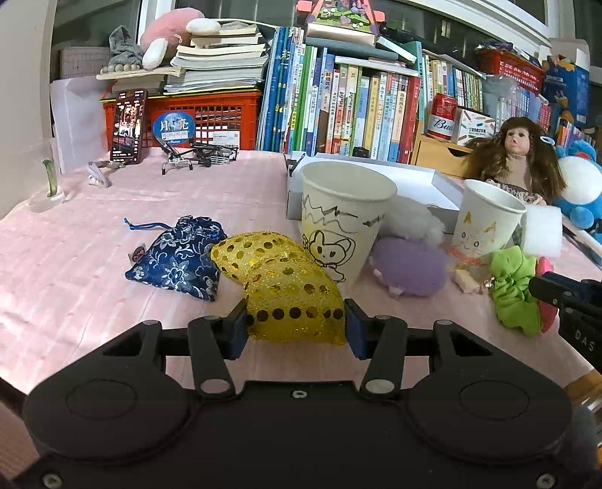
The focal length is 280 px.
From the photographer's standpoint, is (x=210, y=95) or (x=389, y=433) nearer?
(x=389, y=433)

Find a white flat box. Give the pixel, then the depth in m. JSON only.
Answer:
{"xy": [414, 180], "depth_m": 0.524}

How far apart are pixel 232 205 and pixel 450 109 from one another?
1.804 feet

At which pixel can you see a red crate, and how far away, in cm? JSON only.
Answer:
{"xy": [211, 112], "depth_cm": 53.8}

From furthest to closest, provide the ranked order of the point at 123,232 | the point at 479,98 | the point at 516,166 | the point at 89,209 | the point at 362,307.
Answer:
the point at 479,98
the point at 516,166
the point at 89,209
the point at 123,232
the point at 362,307

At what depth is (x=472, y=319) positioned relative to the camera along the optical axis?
20.6cm

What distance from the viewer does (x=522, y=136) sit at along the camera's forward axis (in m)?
0.447

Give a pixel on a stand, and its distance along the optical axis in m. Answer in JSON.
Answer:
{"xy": [199, 152], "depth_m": 0.513}

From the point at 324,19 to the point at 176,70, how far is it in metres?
0.377

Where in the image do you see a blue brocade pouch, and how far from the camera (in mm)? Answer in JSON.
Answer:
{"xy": [176, 259], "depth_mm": 204}

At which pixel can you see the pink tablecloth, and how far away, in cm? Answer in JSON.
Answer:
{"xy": [94, 285], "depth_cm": 19.4}

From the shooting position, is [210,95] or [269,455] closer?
[269,455]

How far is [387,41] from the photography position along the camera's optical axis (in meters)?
0.508

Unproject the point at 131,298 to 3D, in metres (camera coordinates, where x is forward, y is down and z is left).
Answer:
(0.191, 0.049, 0.133)

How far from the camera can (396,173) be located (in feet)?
1.714

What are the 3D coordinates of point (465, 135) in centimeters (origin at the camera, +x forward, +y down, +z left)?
(58.9, -25.6, -41.9)

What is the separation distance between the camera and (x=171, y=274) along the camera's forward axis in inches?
7.80

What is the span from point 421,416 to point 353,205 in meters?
0.151

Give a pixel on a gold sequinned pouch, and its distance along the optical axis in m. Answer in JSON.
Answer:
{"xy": [289, 289], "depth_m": 0.143}

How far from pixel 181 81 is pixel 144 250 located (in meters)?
0.451

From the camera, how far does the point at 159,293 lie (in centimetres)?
20.1

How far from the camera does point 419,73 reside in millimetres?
553

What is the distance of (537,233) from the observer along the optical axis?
8.35 inches
